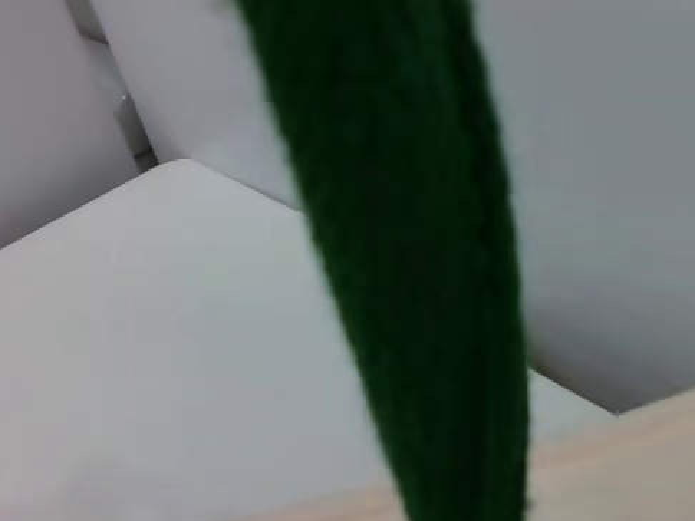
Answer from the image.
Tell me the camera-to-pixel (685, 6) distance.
30.0 centimeters
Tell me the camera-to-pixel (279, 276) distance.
54.6 centimeters
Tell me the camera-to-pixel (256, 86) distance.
56.5 centimeters
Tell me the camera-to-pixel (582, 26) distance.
33.9 centimeters
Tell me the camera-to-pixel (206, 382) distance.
48.0 centimeters
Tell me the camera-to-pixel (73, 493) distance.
43.8 centimeters
